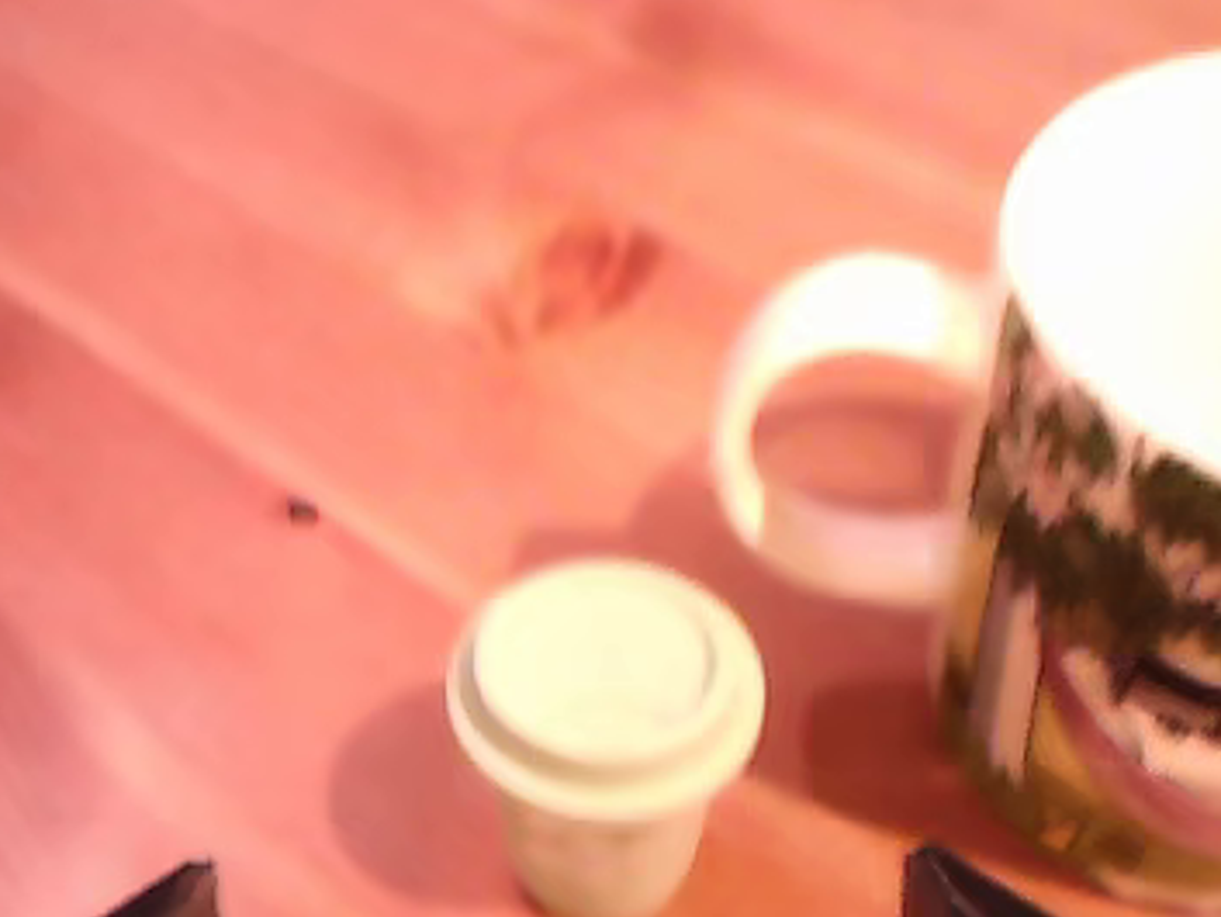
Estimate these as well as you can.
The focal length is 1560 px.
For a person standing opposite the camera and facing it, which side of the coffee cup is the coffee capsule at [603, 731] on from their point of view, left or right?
Right.
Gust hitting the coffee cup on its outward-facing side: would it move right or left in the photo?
Left.
